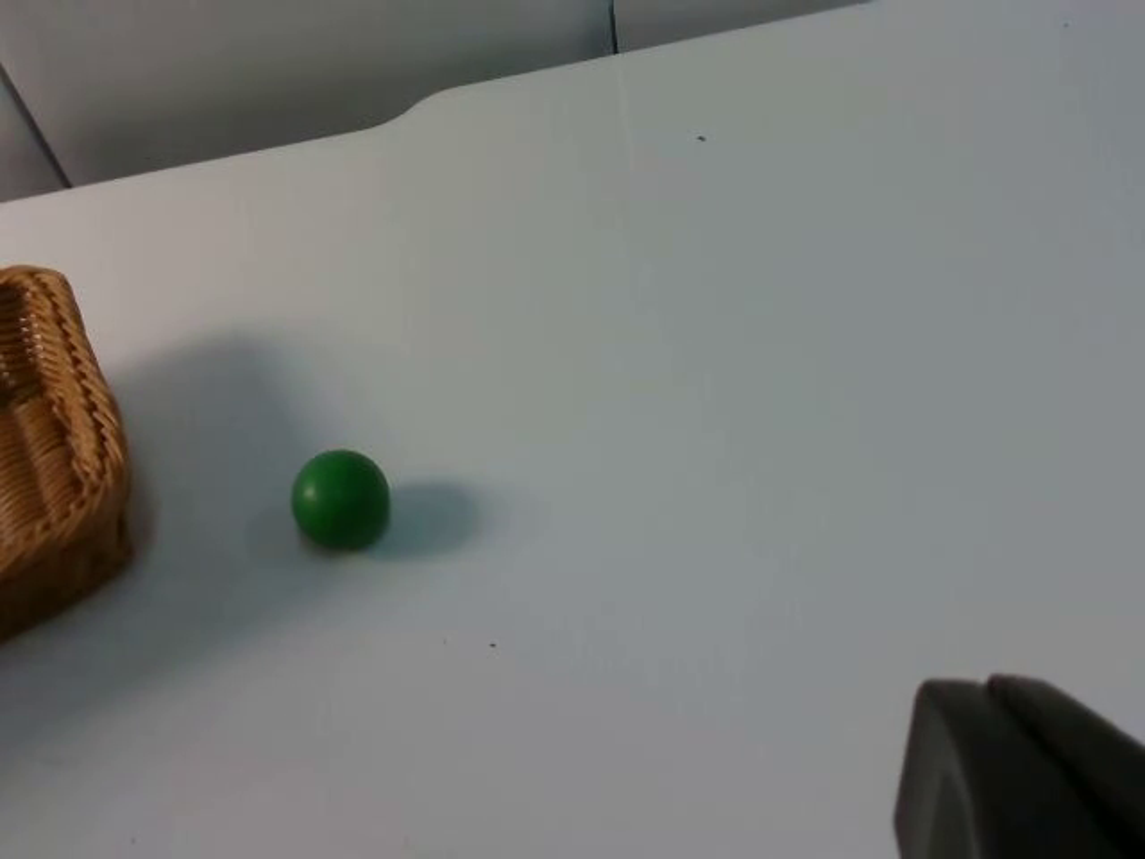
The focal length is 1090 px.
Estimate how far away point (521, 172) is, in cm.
66.7
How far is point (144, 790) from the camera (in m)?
0.432
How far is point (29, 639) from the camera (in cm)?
48.7
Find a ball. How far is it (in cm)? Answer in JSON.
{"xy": [340, 500], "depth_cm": 47.4}
